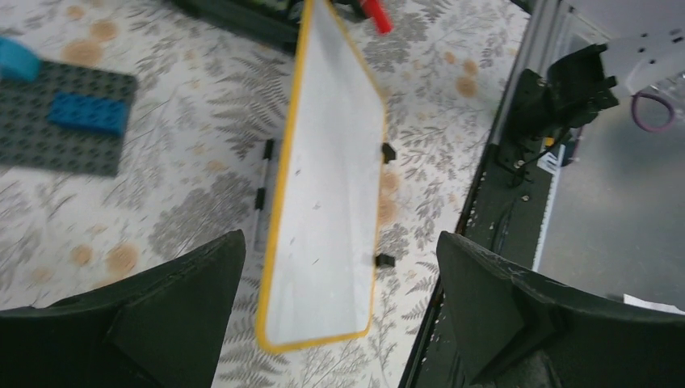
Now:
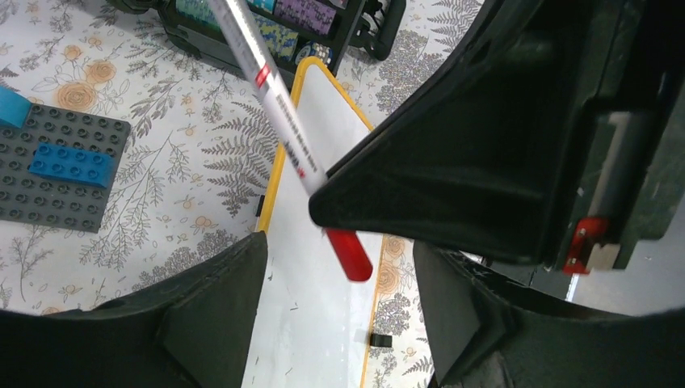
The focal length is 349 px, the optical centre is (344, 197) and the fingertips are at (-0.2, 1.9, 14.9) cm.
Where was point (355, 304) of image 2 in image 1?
[358, 235]
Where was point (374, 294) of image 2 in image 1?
[376, 227]
